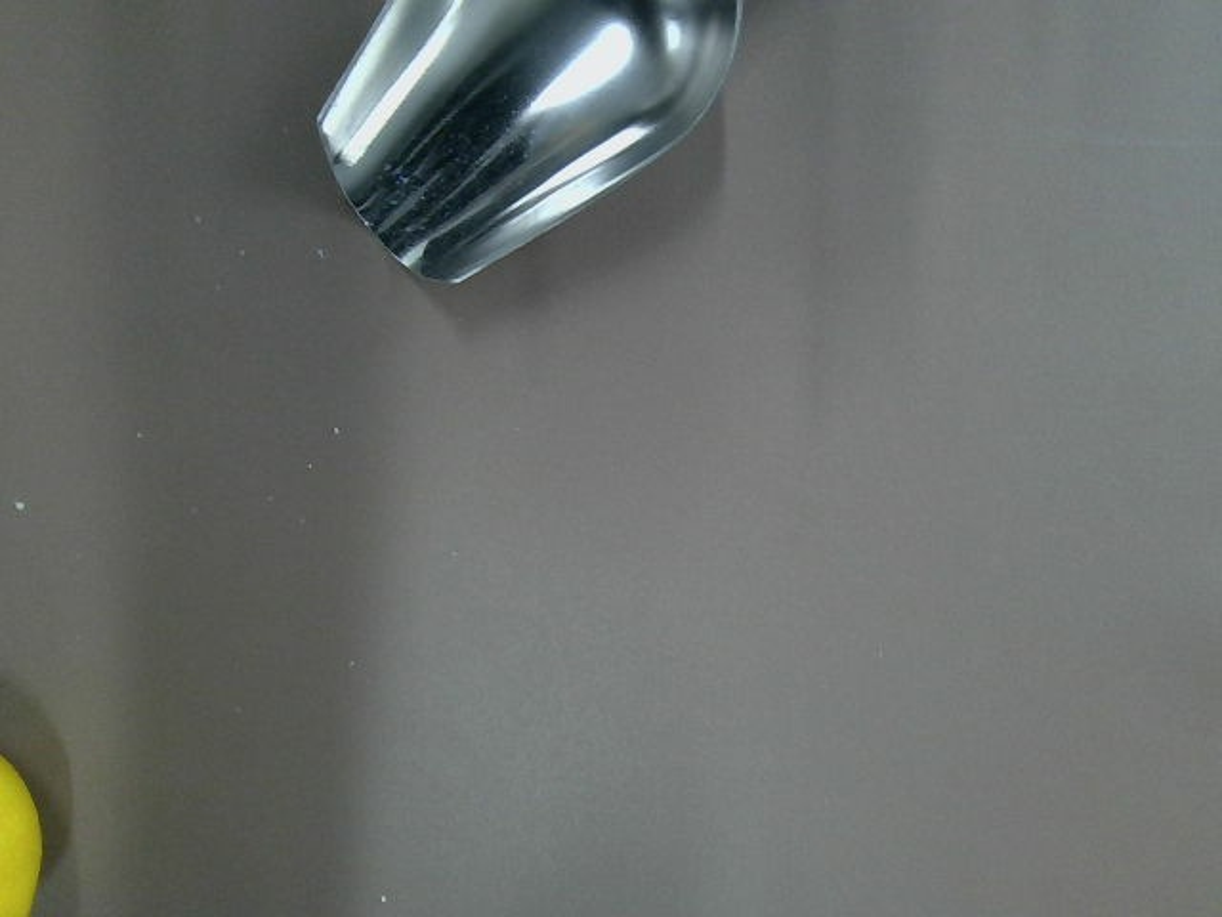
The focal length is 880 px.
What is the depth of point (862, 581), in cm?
33.1
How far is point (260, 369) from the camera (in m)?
0.317
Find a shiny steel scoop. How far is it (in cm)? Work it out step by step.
Location: (478, 119)
Edges: (323, 141), (674, 141)
Size in the image = 674 - 323 = 351 px
Physical size: about 11.6 cm
Distance from the camera = focal length * physical size / size in the image = 880 * 11.6 / 351 = 29.1 cm
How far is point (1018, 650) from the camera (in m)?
0.336
